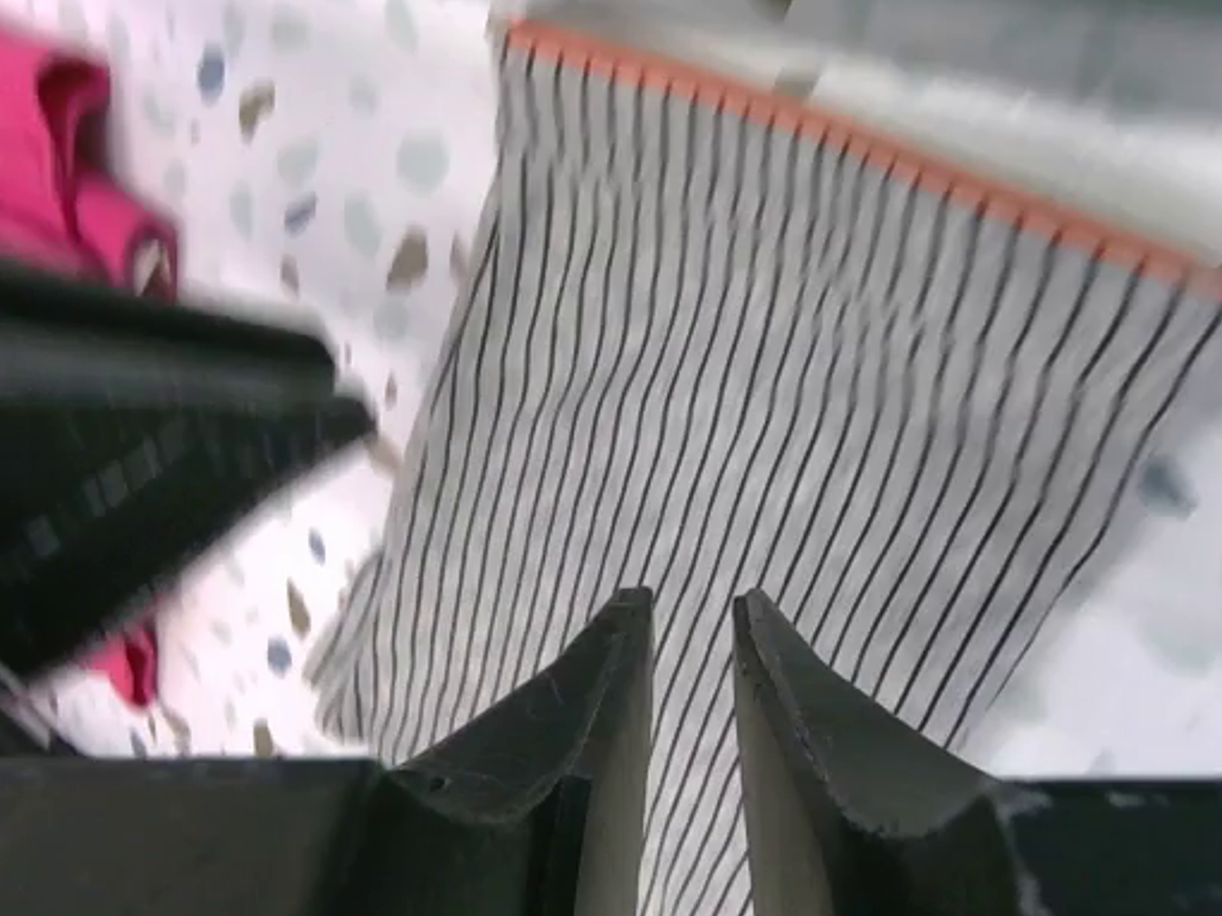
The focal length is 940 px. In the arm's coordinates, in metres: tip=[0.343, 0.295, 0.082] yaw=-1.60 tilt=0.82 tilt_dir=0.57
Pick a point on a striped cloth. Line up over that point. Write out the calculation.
Striped cloth: at (799, 359)
Going straight down, the gripper lands at: (859, 510)
Error right in the picture ≈ -0.014 m
Error up in the picture ≈ 0.033 m
Picture right, in the arm's axes = (cos(yaw), sin(yaw)) = (cos(-1.60), sin(-1.60)) = (-0.029, -1.000)
Picture up, in the arm's axes = (-sin(yaw), cos(yaw)) = (1.000, -0.029)
Move = error right × picture right + error up × picture up = -0.014 × (-0.029, -1.000) + 0.033 × (1.000, -0.029) = (0.033, 0.013) m
New position = tip + move = (0.343, 0.295) + (0.033, 0.013) = (0.376, 0.308) m
Distance to move = √(0.033² + 0.013²) = 0.035 m
Lined up to begin with (within 0.02 m)? 0.035 ≥ 0.02, so no
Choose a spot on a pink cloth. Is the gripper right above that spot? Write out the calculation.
Pink cloth: at (5, 173)
Going straight down, the gripper lands at: (859, 510)
Error right in the picture ≈ -0.290 m
Error up in the picture ≈ 0.084 m
Picture right, in the arm's axes = (cos(yaw), sin(yaw)) = (cos(-1.60), sin(-1.60)) = (-0.029, -1.000)
Picture up, in the arm's axes = (-sin(yaw), cos(yaw)) = (1.000, -0.029)
Move = error right × picture right + error up × picture up = -0.290 × (-0.029, -1.000) + 0.084 × (1.000, -0.029) = (0.092, 0.288) m
New position = tip + move = (0.343, 0.295) + (0.092, 0.288) = (0.435, 0.583) m
Distance to move = √(0.092² + 0.288²) = 0.302 m
Lined up (within 0.02 m)? 0.302 ≥ 0.02, so no
